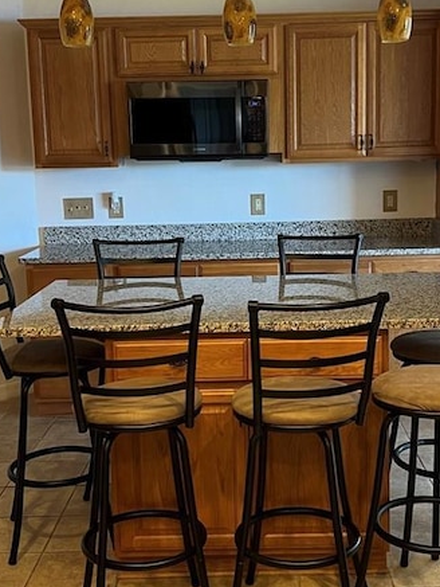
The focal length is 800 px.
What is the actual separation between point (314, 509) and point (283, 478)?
0.23 metres

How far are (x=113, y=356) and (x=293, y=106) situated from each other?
2.42m

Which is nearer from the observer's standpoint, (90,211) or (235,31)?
(235,31)

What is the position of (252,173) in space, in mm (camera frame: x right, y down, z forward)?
(206, -744, 4960)

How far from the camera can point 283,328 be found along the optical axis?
2.43 meters

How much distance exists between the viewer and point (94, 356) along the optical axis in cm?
300

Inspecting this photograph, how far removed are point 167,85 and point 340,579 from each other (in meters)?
2.91

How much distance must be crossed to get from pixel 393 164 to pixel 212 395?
8.97 feet

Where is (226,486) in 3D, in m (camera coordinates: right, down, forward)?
(0.02, 0.66, 2.75)

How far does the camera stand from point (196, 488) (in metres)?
2.76

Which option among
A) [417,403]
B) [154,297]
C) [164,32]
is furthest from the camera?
[164,32]

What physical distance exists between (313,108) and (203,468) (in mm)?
2535

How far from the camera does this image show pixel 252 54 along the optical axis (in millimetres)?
4515

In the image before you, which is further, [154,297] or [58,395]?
[58,395]

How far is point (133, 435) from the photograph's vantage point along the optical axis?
8.97 ft

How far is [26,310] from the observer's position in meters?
2.74

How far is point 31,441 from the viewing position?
4.20m

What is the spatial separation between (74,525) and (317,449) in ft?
3.72

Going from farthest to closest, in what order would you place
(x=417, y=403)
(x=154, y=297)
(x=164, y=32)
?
(x=164, y=32) > (x=154, y=297) > (x=417, y=403)

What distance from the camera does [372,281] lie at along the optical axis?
316 cm

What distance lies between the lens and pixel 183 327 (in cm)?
227

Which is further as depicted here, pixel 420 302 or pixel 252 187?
pixel 252 187

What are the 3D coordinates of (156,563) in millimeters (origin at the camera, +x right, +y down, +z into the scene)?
(-194, 825, 2466)
